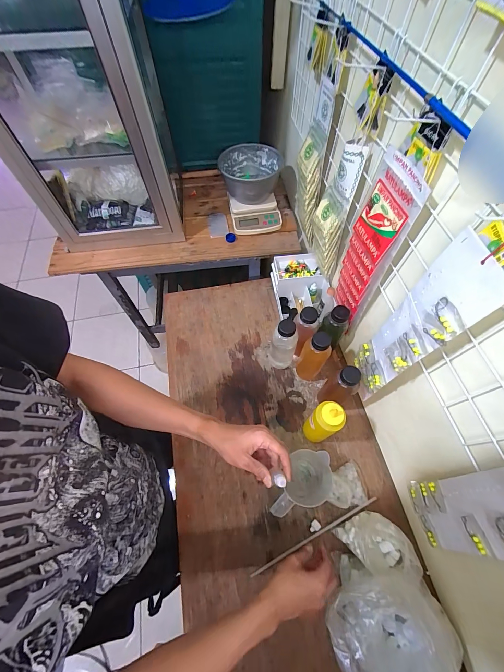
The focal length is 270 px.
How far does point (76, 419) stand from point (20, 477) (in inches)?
3.62

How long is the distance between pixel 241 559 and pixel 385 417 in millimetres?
441

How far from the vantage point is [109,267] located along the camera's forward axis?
84.5 centimetres

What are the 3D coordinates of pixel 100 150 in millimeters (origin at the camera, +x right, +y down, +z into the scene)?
(-384, -469, 694)

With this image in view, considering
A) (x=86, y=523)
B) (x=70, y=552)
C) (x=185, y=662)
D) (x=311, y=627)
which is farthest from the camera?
(x=311, y=627)

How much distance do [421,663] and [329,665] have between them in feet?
0.50

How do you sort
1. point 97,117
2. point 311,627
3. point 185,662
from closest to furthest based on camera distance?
point 185,662, point 311,627, point 97,117

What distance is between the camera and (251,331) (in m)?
0.83

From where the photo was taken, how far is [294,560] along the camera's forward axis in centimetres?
47.3

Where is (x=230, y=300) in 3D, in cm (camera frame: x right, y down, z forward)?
(-7.0, -11.3, 88.2)

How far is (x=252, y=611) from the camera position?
399mm

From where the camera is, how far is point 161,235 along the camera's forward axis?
0.84 metres

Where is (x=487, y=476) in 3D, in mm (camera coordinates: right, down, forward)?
(307, 183, 358)

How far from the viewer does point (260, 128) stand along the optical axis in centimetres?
104.2

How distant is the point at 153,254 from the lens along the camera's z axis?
33.85 inches

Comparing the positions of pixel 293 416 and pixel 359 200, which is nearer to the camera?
pixel 359 200

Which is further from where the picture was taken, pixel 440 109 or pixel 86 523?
pixel 440 109

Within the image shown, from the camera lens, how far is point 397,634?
485 millimetres

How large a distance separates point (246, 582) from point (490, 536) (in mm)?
440

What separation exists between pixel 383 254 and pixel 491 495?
37.4cm

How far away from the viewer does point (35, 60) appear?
70.9 cm

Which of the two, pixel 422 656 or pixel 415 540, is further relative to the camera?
pixel 415 540

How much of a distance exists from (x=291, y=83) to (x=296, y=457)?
3.354 feet
